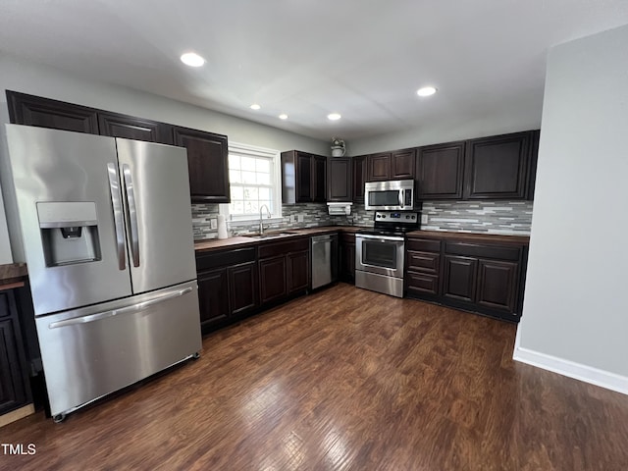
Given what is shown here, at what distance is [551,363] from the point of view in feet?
6.95

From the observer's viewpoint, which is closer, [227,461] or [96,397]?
[227,461]

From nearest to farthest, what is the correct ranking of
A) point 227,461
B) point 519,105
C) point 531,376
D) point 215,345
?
point 227,461 < point 531,376 < point 215,345 < point 519,105

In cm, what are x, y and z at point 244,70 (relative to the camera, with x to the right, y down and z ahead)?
(-59, -140, 220)

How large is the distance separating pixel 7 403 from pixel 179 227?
4.82 ft

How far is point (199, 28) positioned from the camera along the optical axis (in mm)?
1668

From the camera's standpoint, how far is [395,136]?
431 centimetres

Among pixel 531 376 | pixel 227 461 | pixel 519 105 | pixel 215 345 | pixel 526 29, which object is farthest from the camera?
pixel 519 105

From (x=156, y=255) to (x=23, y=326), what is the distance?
2.78 ft

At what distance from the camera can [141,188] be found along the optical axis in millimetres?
1883

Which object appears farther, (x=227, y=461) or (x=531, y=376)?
(x=531, y=376)

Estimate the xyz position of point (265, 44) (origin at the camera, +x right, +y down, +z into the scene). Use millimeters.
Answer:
(-346, -1358, 1848)

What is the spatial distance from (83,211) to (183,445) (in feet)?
5.05

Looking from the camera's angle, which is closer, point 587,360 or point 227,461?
point 227,461

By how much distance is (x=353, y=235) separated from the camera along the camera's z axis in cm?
423

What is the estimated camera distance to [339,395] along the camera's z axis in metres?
1.85

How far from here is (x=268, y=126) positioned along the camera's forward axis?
152 inches

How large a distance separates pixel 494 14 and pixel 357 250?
2977 millimetres

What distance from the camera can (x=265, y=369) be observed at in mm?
2158

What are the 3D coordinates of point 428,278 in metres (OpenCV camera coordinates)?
(1.54, 0.57, 3.49)

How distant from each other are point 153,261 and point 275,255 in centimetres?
153

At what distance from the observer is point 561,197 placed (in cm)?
196

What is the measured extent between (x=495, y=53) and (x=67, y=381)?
378cm
